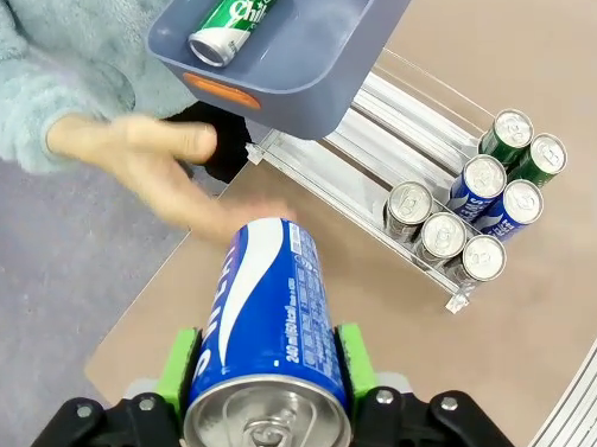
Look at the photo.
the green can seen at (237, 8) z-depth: 41 centimeters
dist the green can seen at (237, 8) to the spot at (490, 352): 54 centimeters
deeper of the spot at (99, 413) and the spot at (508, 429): the spot at (508, 429)
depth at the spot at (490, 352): 54 centimeters
